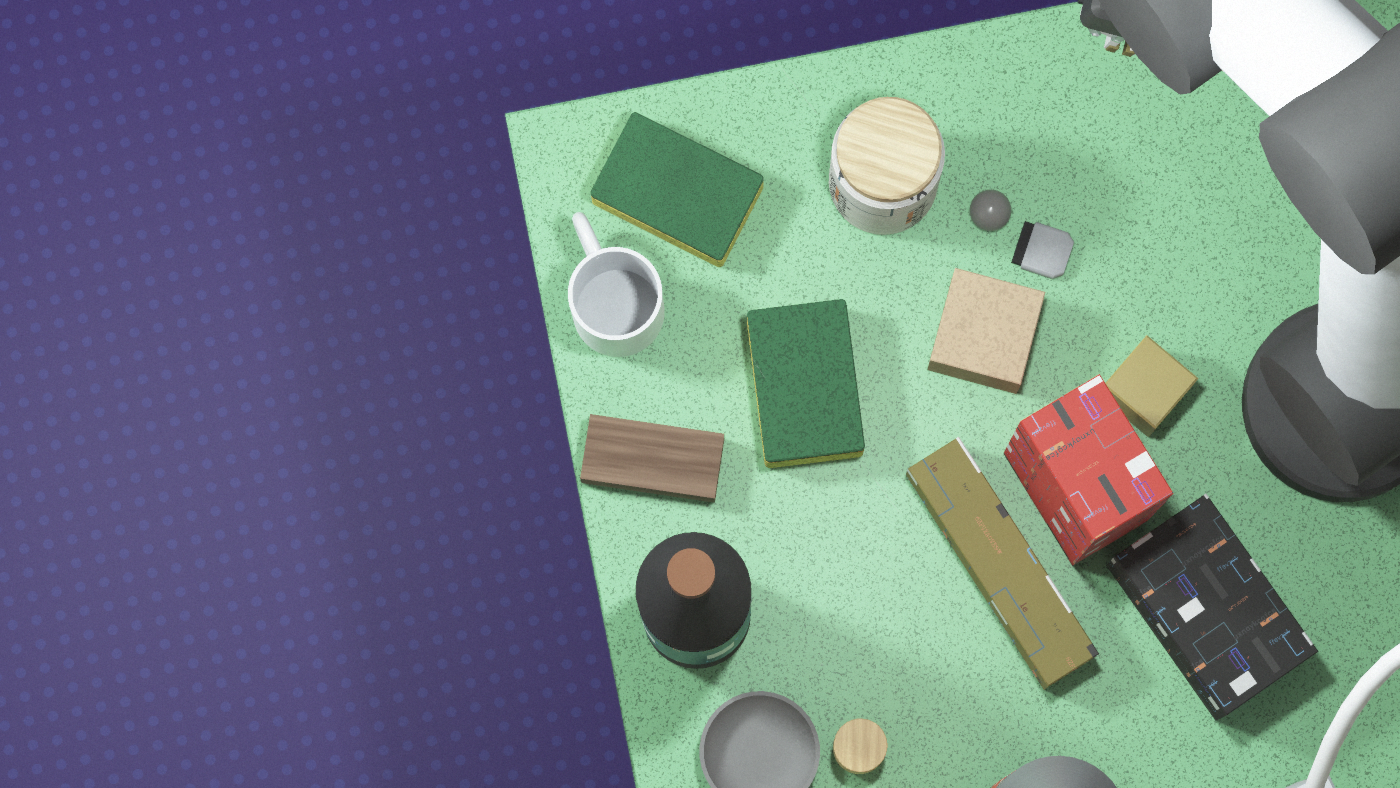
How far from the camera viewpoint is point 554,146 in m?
2.667

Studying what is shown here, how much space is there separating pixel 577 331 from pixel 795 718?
0.316 meters

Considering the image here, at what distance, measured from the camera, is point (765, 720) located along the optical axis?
2600mm

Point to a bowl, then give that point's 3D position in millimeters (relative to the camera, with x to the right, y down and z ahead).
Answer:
(759, 743), at (42, 244, 2598)

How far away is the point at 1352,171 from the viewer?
2.048 m

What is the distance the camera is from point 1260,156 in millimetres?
2660

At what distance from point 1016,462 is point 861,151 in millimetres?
246

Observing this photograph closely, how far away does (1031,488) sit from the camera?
8.511 feet

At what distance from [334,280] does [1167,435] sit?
1.118 meters

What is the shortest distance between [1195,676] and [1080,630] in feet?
0.278

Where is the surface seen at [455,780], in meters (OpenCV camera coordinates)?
(-0.226, 0.358, 3.440)

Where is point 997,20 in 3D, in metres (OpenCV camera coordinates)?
(0.214, -0.269, 2.677)

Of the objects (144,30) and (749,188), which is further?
(144,30)

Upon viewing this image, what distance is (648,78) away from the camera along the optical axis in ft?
11.602

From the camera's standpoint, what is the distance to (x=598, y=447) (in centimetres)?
260.8

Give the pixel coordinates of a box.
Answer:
[1001,563]

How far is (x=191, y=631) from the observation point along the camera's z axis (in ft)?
11.364

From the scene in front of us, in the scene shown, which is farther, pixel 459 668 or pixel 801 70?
pixel 459 668

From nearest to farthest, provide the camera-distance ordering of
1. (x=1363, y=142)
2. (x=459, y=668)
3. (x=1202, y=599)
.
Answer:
(x=1363, y=142)
(x=1202, y=599)
(x=459, y=668)
